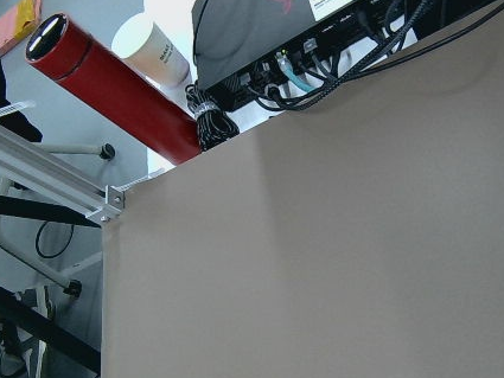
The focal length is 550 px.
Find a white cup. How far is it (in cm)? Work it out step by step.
Position in the image: (141, 46)
Edge pixels: (122, 25), (179, 82)
Size in the image = √((179 - 122)² + (82 - 25)²) = 81 px
Actual size ≈ 10.7 cm
Depth = focal length · actual size / size in the image = 550 · 10.7 / 81 = 72.7 cm
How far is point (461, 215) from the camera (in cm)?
43.5
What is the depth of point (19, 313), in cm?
128.9
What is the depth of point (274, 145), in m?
0.565
